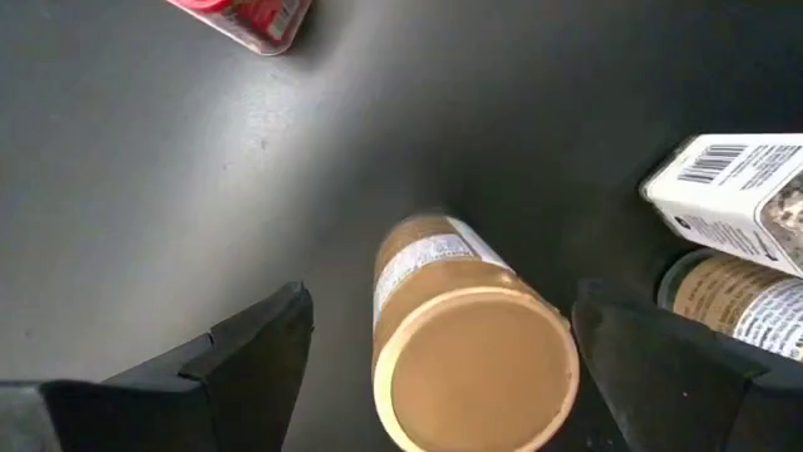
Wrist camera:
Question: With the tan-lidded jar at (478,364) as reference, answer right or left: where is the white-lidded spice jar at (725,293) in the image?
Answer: right

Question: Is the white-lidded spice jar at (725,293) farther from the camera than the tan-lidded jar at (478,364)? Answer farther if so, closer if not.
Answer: farther

